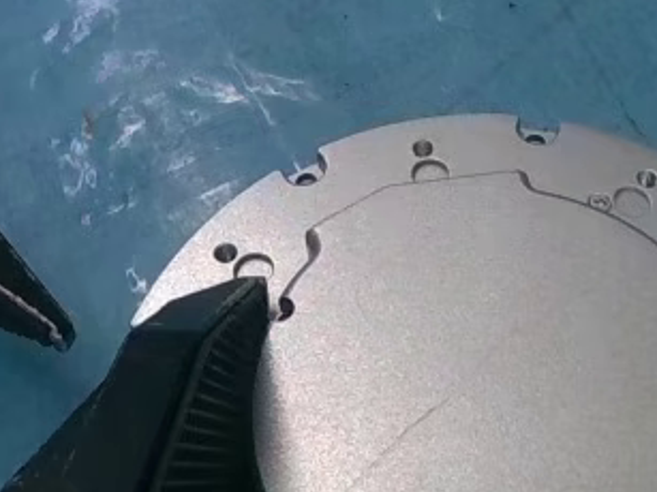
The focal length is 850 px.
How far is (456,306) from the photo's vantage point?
10.0cm

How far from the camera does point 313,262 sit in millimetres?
108

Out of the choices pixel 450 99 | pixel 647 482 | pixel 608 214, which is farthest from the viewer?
pixel 450 99

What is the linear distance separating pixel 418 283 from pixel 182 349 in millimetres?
32

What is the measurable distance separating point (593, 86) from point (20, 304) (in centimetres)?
12.4

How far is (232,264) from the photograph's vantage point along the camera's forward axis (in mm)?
112

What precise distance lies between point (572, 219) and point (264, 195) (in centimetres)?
4.3

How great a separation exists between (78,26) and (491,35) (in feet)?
0.354

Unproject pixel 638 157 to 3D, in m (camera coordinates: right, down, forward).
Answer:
(0.044, -0.013, 0.117)

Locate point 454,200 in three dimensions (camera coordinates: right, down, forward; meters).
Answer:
(0.017, -0.006, 0.111)

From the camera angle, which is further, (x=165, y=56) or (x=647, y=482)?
(x=165, y=56)

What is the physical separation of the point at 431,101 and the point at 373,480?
117 mm

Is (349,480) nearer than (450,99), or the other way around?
(349,480)

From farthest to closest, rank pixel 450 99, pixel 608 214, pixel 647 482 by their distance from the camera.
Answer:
pixel 450 99
pixel 608 214
pixel 647 482

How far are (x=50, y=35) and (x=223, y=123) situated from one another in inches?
2.44

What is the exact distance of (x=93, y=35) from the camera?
221 millimetres

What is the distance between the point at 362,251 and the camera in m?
0.108

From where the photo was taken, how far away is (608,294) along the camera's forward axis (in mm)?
99

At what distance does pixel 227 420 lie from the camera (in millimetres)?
87

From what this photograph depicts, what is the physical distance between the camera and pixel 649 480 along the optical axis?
8.5cm

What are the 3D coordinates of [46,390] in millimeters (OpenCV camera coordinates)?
(-52, 27, 162)

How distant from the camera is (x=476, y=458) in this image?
88 mm
